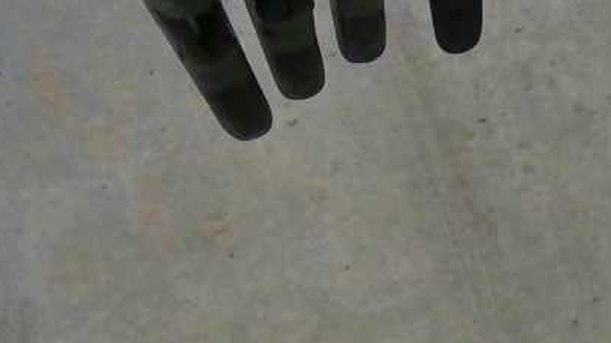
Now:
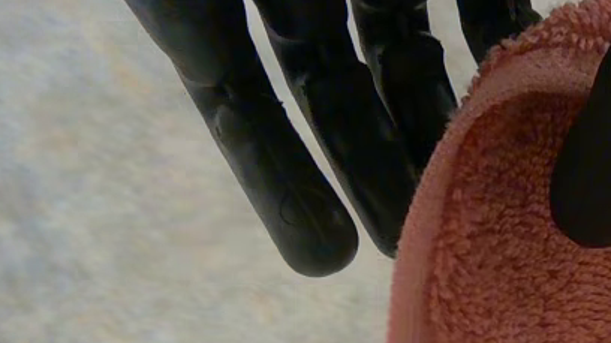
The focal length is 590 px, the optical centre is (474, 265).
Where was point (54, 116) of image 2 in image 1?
[72, 250]
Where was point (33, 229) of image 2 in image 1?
out of view
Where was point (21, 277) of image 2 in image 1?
out of view
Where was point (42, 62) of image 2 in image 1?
[73, 197]
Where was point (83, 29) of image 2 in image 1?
[119, 168]
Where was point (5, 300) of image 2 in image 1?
out of view
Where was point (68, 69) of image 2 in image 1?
[96, 205]
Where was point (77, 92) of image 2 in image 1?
[100, 228]
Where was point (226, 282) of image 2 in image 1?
out of view
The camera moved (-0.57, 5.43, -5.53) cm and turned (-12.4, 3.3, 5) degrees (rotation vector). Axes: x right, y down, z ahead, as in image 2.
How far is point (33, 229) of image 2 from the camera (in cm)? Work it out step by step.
Match in image 1: out of view, so can't triangulate
Depth by eye ≈ 61.4 cm
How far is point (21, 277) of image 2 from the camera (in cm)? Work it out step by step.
Match in image 1: out of view, so can't triangulate
Depth by eye ≈ 61.8 cm
